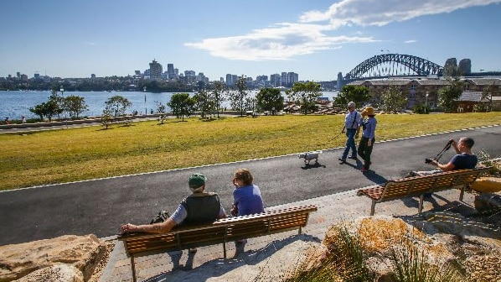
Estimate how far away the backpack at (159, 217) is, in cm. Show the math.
Edges: (151, 224), (165, 210)
Actual size ~ 34.8 cm
Size in pixels = sqrt((165 - 151)**2 + (224 - 210)**2) = 20 px
Focal length ~ 310 px
Depth = focal length * actual size / size in pixels = 310 * 34.8 / 20 = 539.4 cm
